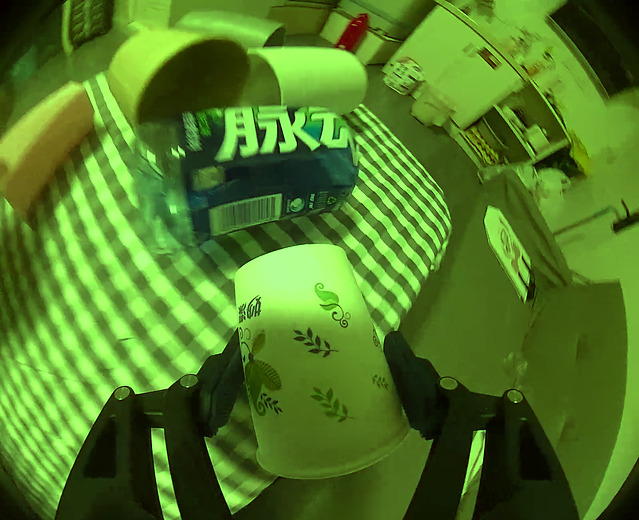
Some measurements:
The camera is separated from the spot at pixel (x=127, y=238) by 0.114 meters.
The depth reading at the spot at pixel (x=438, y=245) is 0.214 meters.
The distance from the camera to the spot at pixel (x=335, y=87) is 0.148 meters.
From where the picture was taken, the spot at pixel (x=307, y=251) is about 0.093 meters away.
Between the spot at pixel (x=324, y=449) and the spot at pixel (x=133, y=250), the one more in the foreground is the spot at pixel (x=324, y=449).
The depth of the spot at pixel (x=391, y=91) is 1.261 meters.
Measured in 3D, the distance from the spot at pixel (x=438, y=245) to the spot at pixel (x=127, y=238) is 0.248 meters.
